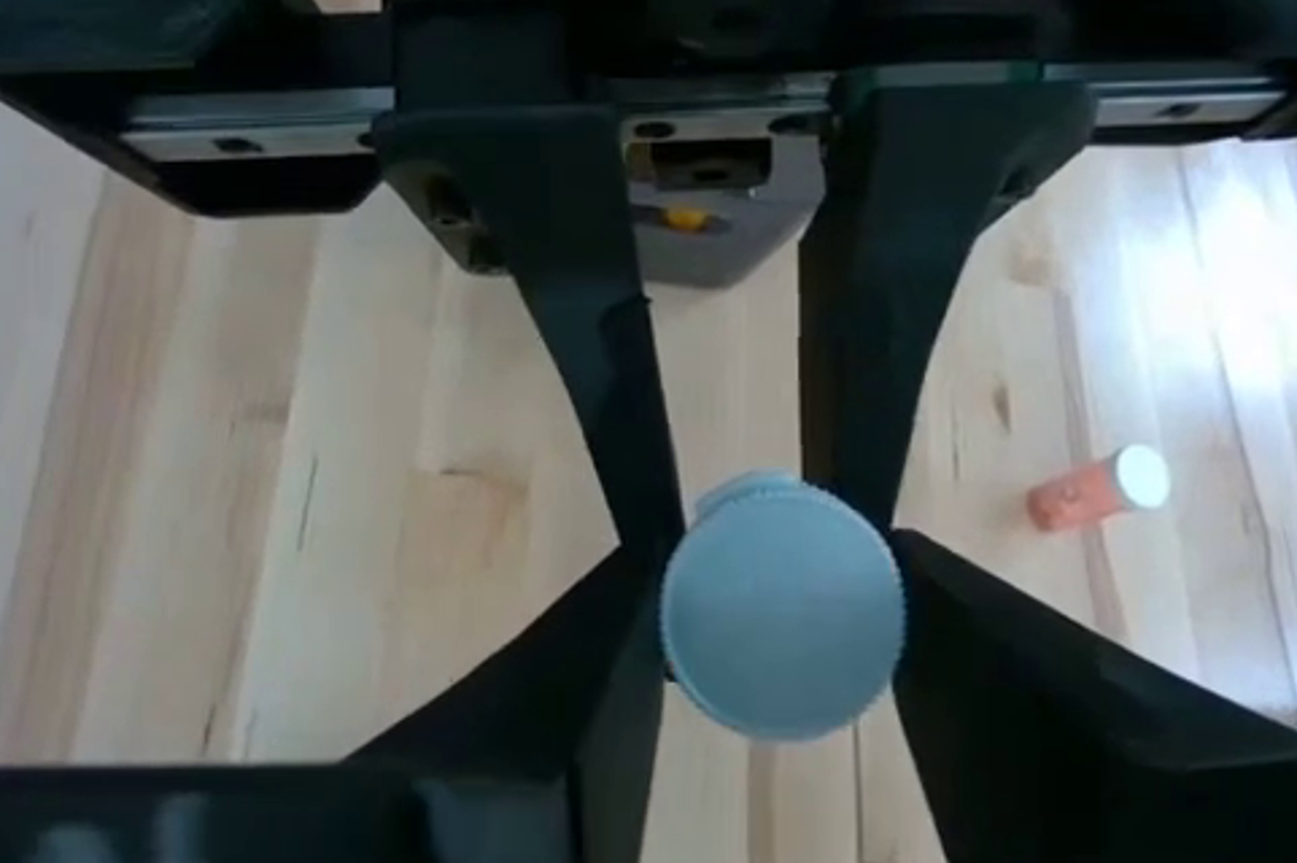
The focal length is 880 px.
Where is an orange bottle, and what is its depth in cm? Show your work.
Pixel: (1090, 497)
Edges: (1028, 508), (1168, 470)
Apparent span = sqrt((1168 - 1028)^2 + (508 - 470)^2) = 145 px
True span ≈ 6.3 cm
Distance from the camera = focal length * true span / apparent span = 880 * 6.3 / 145 = 38.2 cm
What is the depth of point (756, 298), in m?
0.39
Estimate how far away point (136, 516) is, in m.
0.29
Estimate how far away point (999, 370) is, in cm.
41.8
